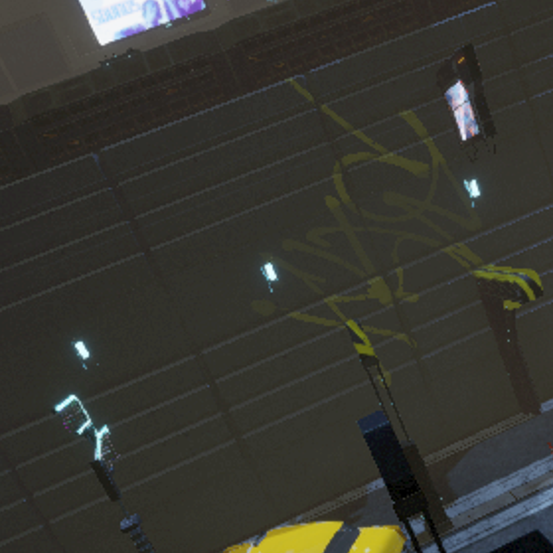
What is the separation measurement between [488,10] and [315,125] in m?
6.04

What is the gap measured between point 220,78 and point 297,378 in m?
8.75

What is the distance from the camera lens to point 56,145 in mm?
19207

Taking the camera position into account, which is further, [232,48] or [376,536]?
[232,48]

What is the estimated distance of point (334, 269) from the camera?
19097 mm

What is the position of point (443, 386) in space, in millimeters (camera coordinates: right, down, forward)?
(5348, 3502, 19295)

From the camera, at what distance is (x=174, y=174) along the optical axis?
61.4 ft

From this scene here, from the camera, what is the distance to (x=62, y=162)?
19.1 meters

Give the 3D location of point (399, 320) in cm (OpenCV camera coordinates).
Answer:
(383, 139, 1899)

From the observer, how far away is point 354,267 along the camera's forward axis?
19.1 metres

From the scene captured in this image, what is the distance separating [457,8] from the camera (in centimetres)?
1916

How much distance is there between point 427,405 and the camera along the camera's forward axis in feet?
63.4

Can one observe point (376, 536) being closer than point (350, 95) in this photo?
Yes

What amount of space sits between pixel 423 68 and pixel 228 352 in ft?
32.7

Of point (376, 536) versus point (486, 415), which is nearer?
point (376, 536)

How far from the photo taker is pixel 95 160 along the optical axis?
1870 cm

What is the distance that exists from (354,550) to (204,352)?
824 centimetres

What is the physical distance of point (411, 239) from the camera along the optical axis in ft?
62.6

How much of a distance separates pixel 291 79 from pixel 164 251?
19.4 ft

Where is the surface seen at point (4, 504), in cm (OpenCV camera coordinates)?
(-763, 671, 1933)

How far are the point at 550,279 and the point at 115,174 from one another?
13.0 meters
